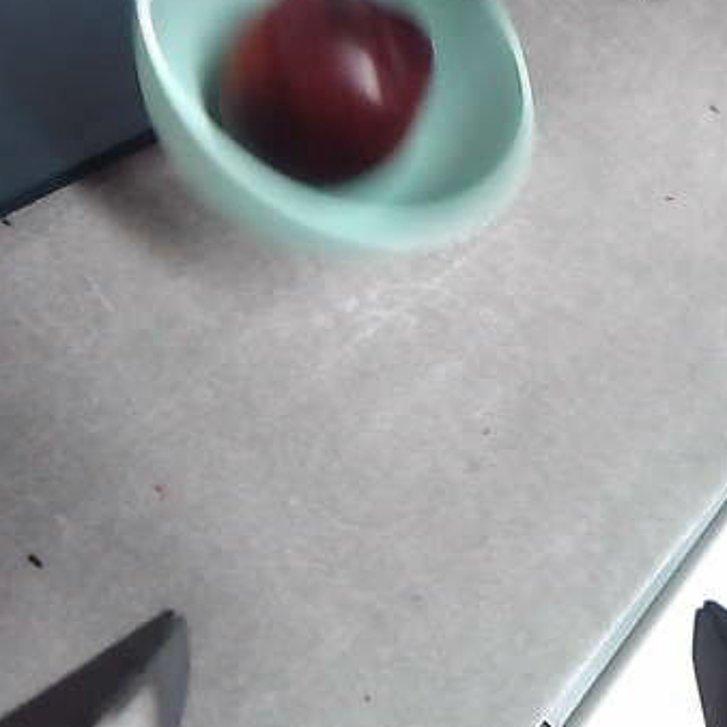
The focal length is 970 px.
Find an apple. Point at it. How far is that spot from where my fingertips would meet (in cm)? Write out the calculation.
Where the fingertips would meet: pixel (451, 633), depth ≈ 12.3 cm
Apple: pixel (330, 69), depth ≈ 31.1 cm
Forward = object depth − fingertip depth = 31.1 − 12.3 = 18.8 cm
Right of the fingertips ≈ -3.7 cm
Down from the fingertips ≈ -13.4 cm
Distance = √(forward² + right² + down²) = √(18.8² + (-3.7)² + (-13.4)²) = 23.4 cm
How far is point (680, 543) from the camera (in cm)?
39.1
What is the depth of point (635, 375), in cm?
41.8
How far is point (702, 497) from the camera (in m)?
0.40
